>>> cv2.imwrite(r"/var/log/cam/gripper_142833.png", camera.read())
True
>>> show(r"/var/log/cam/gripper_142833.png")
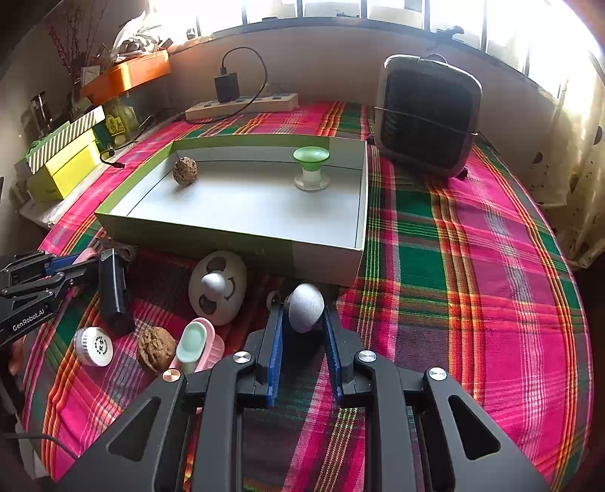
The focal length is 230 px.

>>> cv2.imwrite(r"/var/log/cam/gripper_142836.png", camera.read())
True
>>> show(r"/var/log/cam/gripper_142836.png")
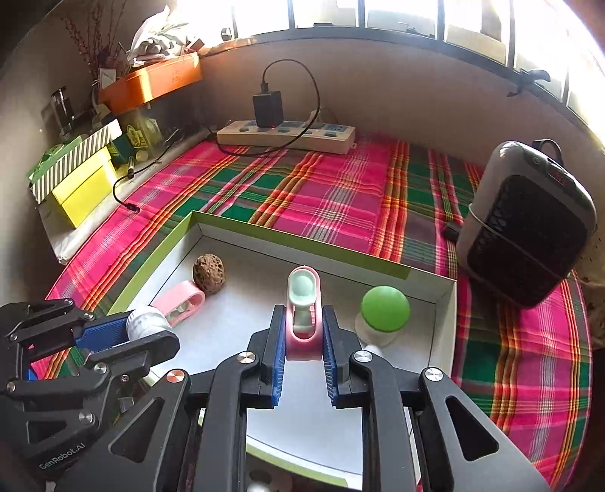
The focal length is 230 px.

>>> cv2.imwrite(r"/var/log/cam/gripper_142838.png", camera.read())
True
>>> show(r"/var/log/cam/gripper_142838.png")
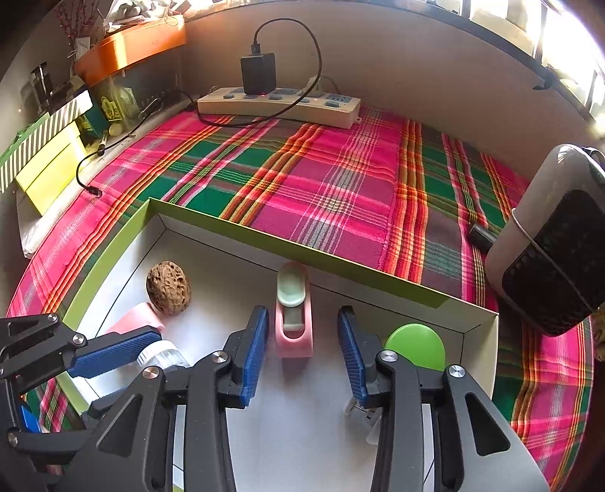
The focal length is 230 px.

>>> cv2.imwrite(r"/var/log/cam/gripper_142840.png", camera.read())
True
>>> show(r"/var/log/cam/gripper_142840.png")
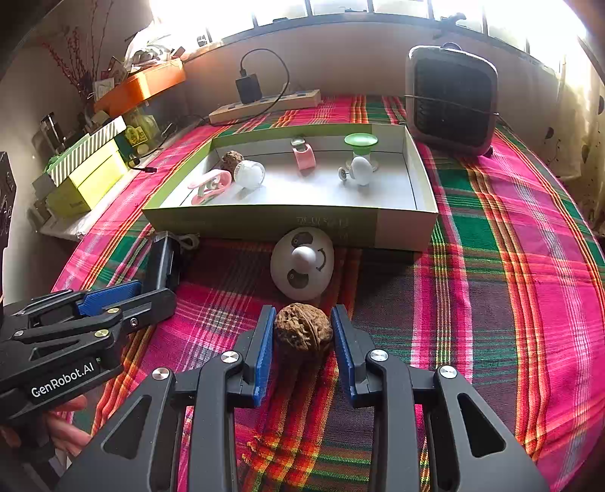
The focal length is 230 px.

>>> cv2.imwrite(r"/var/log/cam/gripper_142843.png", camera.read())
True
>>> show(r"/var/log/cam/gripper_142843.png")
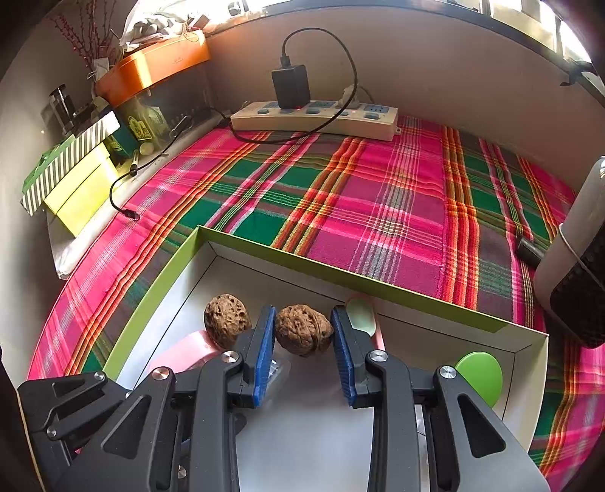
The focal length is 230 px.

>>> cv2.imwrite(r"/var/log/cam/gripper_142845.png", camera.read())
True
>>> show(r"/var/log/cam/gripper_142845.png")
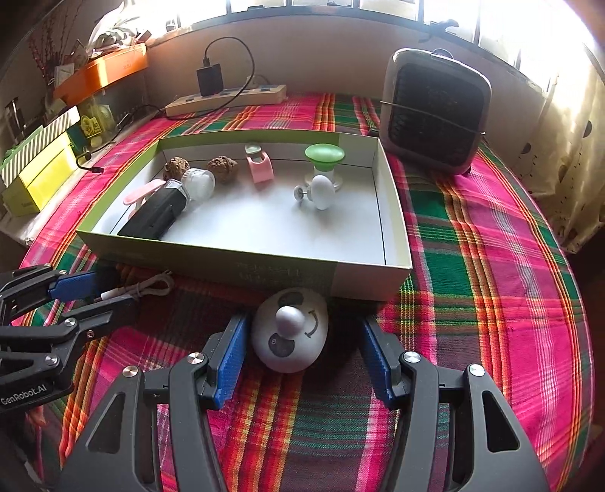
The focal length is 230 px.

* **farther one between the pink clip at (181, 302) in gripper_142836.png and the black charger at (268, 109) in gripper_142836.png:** The black charger
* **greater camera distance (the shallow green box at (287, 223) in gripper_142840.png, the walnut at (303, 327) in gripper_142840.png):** The shallow green box
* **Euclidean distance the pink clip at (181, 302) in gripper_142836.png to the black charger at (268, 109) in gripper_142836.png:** 349 mm
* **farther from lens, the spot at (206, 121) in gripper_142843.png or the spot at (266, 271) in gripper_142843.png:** The spot at (206, 121) in gripper_142843.png
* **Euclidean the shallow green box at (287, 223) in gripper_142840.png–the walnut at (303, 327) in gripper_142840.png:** 74 mm
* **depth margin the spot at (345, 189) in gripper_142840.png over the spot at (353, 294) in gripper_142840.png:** 64 mm
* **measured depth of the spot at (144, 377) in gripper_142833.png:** 106 mm
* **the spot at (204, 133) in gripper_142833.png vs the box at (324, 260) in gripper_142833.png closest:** The box at (324, 260) in gripper_142833.png
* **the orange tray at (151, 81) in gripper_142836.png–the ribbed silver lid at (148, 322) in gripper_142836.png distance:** 464 mm
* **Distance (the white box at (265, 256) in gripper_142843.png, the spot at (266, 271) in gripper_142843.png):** 19 mm
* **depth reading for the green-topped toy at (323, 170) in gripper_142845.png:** 181 mm
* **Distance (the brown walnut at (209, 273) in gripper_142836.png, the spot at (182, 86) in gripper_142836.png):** 462 mm
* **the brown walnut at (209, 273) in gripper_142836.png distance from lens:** 172 mm
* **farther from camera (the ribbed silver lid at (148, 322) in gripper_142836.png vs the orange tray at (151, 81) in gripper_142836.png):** The orange tray
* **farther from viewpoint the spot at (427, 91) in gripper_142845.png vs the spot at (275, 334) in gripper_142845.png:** The spot at (427, 91) in gripper_142845.png
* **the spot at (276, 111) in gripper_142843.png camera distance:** 303 mm
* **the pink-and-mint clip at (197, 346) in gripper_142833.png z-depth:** 101 mm
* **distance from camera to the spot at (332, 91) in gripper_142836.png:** 365 mm
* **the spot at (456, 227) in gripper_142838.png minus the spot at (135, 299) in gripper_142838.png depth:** 42 mm
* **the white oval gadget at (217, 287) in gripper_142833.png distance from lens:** 122 mm
